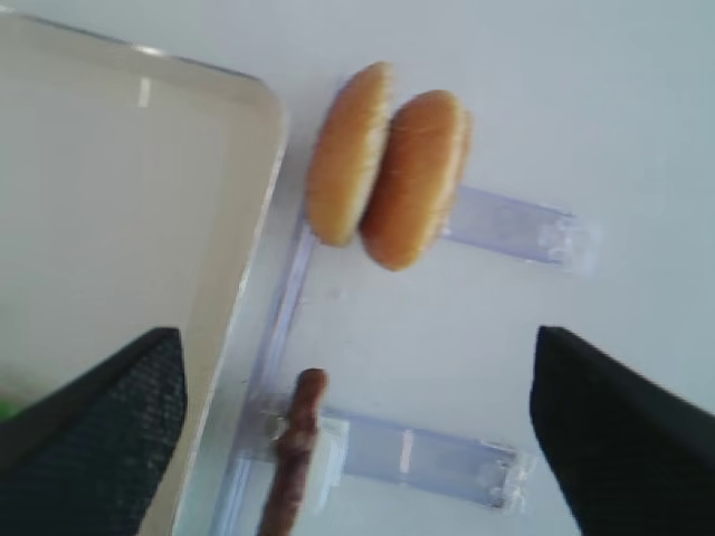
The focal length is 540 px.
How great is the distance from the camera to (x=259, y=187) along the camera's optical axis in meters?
0.31

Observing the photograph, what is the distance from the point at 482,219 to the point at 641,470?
0.842ft

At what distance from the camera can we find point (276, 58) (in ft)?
1.07

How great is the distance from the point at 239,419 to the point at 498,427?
0.509 ft

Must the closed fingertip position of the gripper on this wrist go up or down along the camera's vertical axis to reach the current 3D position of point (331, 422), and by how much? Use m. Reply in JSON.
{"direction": "down", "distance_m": 0.075}

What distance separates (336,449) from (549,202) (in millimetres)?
190

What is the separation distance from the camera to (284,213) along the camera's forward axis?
326 millimetres

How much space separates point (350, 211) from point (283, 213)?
0.315 feet

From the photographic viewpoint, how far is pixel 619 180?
13.18 inches

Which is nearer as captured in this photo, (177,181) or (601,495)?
(601,495)

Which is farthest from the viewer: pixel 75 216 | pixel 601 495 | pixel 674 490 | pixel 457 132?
pixel 75 216

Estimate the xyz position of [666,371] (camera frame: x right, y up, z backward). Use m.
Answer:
(0.186, -0.074, -0.335)

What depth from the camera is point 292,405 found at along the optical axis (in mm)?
253

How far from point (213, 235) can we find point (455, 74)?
0.17 m

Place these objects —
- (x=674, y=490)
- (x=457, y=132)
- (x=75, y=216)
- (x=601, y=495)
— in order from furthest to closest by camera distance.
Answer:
1. (x=75, y=216)
2. (x=457, y=132)
3. (x=601, y=495)
4. (x=674, y=490)

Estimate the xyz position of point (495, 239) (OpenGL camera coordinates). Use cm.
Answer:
(8.2, 0.7, -33.1)

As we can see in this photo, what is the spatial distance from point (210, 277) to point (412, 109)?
0.511 ft

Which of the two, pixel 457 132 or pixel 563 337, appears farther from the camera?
pixel 457 132

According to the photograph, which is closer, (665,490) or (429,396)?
(665,490)

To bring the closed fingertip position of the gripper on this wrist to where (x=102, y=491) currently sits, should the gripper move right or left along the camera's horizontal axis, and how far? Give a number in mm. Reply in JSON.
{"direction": "left", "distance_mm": 40}

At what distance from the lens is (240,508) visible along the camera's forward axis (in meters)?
0.32

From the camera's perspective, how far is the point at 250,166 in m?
0.32

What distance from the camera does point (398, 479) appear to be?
32.7 centimetres

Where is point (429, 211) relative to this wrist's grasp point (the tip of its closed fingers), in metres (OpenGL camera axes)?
(0.031, 0.042, -0.115)

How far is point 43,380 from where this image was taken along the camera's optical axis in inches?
12.42

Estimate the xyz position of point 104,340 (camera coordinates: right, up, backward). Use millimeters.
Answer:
(-148, -52, -317)

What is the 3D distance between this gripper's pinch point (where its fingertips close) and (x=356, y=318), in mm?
206
